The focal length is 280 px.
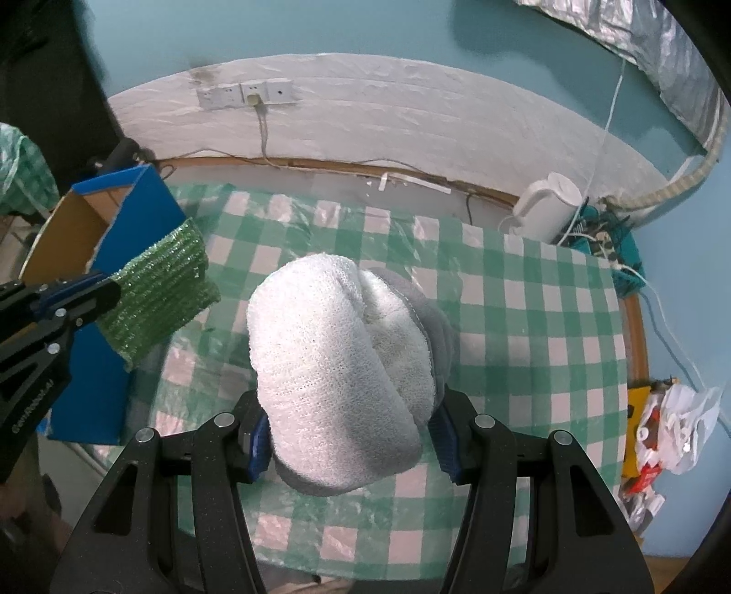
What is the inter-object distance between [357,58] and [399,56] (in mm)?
106

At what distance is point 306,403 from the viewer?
6.5 cm

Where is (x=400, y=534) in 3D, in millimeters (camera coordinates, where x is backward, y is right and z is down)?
(-186, 43, 218)

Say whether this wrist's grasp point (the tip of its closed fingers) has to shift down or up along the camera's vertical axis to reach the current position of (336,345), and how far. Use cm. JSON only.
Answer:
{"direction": "up", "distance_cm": 2.5}

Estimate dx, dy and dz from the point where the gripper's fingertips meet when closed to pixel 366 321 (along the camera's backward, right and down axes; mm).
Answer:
(49, 3, -29)

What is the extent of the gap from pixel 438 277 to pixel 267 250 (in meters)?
0.20

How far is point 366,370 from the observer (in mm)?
66

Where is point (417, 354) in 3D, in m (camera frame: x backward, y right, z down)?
(-0.078, 0.018, 0.017)

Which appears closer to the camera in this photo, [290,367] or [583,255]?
[290,367]

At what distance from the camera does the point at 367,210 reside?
0.32 meters

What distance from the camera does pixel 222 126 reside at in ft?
2.47

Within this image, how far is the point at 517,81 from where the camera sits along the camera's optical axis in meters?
0.46

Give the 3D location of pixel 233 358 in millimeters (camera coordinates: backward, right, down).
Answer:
(-258, -119, 62)

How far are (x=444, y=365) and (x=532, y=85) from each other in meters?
0.78

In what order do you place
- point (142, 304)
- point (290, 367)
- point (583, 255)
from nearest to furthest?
point (290, 367) → point (142, 304) → point (583, 255)

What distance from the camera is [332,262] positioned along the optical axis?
7.9cm

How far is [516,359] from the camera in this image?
0.27 meters

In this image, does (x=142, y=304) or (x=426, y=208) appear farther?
(x=426, y=208)

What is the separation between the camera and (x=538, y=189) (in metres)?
0.56

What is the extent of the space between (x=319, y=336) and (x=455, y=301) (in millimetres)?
261

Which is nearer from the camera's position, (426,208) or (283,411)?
(283,411)

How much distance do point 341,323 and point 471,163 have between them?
2.862 ft

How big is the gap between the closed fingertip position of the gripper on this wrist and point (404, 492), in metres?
0.17

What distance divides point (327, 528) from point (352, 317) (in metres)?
0.23

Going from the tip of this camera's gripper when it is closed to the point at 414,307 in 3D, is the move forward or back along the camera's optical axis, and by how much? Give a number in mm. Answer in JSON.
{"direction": "back", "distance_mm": 44}

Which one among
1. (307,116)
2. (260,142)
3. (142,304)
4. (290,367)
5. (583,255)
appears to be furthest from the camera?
(260,142)

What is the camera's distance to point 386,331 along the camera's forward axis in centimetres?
7.9
